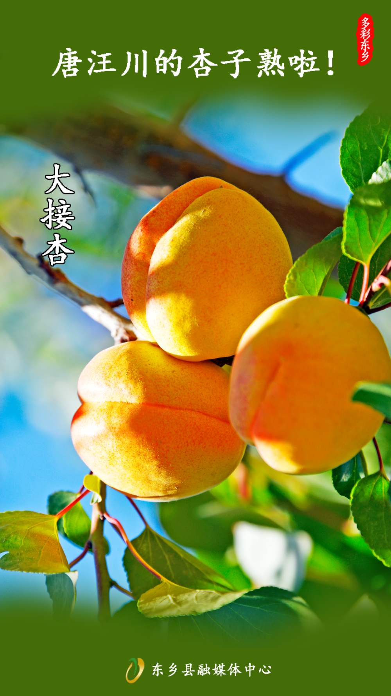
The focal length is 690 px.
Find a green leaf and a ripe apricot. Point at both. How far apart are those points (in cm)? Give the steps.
Green leaf: at (246, 619), depth: about 22.0 cm
Ripe apricot: at (204, 269), depth: about 19.3 cm
Offset in the image plane: about 10.9 cm
Depth offset = 22.0 - 19.3 = 2.7 cm
Straight-line distance = sqrt(offset in the image plane^2 + depth offset^2) = sqrt(10.9^2 + 2.7^2) = 11.2 cm
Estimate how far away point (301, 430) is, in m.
0.16
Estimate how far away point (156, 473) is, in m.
0.20
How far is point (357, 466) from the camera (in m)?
0.21
